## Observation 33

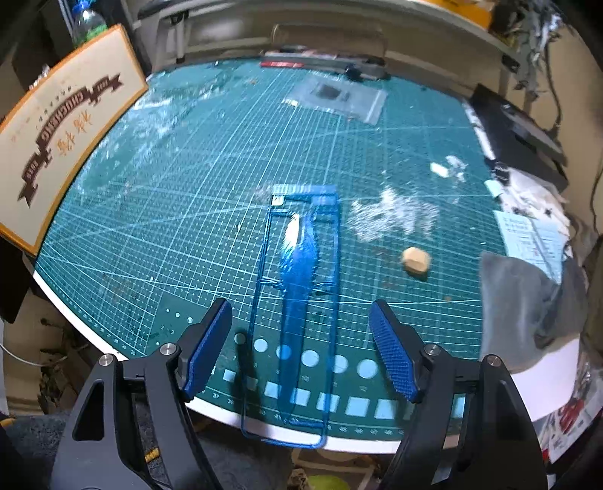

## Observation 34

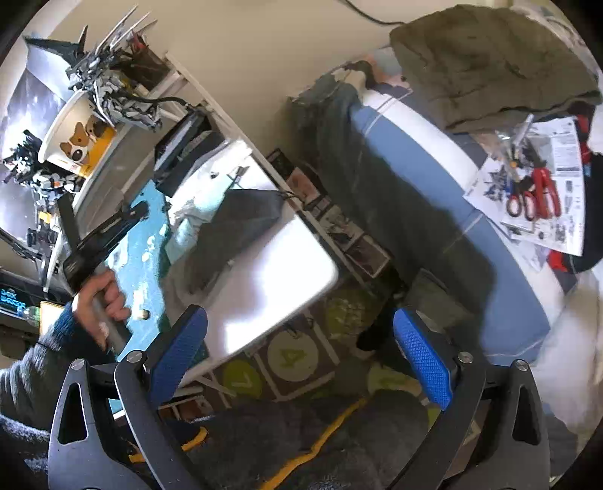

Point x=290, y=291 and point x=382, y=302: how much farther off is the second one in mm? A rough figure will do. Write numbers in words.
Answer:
five hundred sixty-two millimetres
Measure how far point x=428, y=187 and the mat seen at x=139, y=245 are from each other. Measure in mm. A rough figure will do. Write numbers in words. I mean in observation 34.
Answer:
five hundred seventy-six millimetres
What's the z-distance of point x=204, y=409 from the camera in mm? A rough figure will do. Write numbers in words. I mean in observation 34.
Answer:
nine hundred forty-three millimetres
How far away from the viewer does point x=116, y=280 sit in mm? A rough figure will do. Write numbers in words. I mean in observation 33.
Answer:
one hundred forty-three millimetres
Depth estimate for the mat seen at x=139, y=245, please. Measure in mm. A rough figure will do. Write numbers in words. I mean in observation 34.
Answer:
three hundred eighty-three millimetres
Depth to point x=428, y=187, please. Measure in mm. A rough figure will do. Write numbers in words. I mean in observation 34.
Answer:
three hundred ninety millimetres
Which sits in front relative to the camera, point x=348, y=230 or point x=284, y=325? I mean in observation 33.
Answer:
point x=284, y=325
